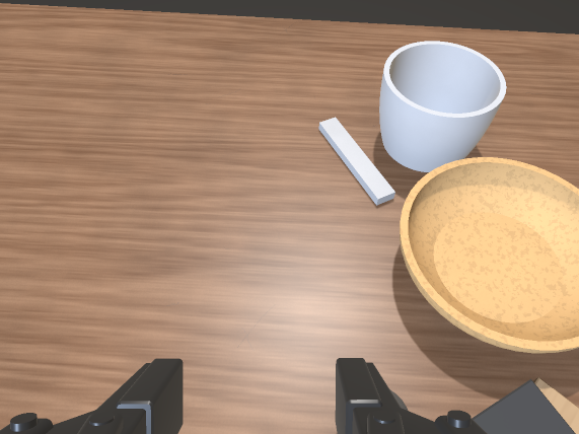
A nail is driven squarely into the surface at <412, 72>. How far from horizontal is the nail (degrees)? 5
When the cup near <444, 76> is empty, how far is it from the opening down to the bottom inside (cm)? 6
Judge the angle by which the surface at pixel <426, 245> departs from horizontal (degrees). 32
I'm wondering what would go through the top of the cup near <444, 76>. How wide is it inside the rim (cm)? 7
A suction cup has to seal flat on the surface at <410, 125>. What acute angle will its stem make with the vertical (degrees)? 87
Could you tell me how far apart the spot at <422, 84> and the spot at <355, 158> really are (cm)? 8
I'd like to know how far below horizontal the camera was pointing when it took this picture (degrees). 54
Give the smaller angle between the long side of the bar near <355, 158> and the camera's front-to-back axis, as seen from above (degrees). 26
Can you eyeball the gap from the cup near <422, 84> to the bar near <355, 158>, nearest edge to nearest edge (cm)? 2
